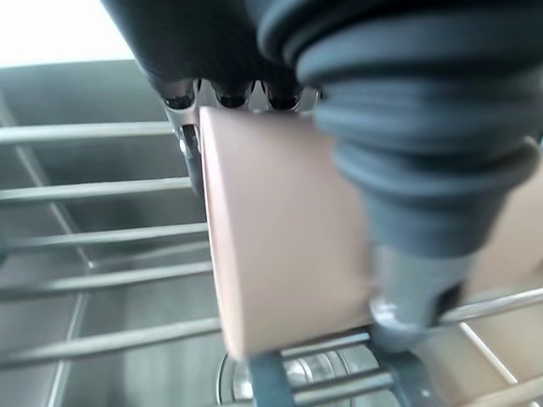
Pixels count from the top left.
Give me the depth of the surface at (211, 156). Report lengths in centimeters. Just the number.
7.1
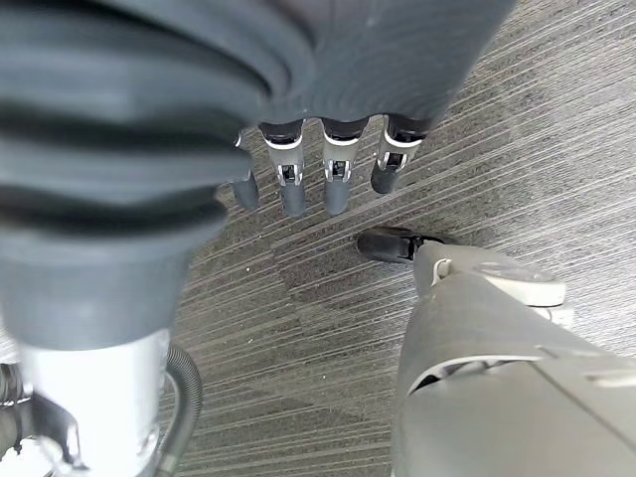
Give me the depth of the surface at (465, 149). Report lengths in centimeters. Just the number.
54.8
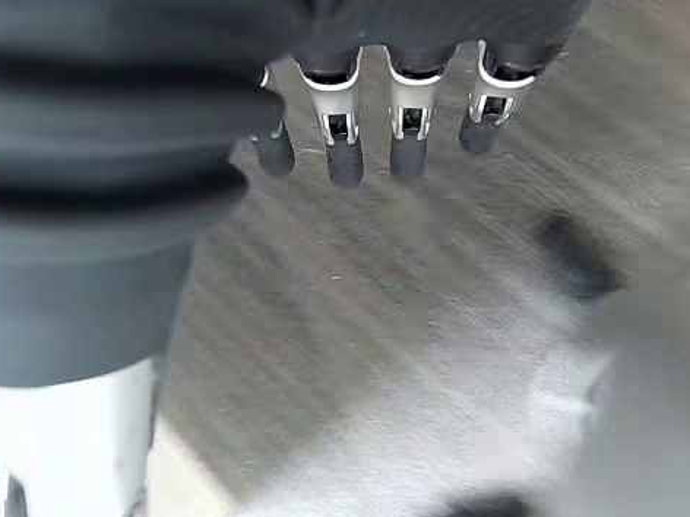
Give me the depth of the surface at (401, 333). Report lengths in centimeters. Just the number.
65.9
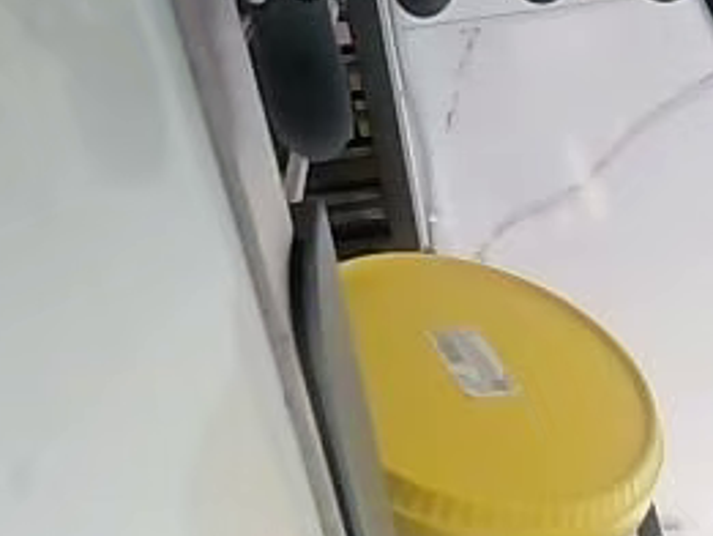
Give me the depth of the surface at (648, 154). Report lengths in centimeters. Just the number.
70.2
